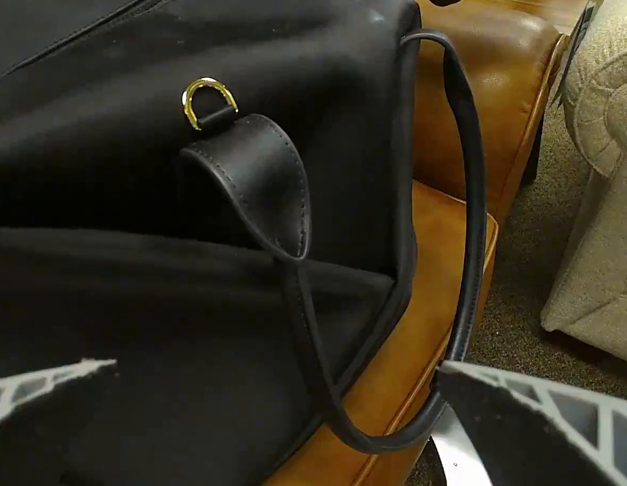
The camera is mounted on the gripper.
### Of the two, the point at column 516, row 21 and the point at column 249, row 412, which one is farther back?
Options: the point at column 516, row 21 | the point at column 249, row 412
the point at column 516, row 21

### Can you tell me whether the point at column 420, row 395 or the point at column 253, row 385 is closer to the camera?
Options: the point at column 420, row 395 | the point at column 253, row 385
the point at column 253, row 385

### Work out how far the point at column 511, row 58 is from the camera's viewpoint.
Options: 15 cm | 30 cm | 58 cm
58 cm

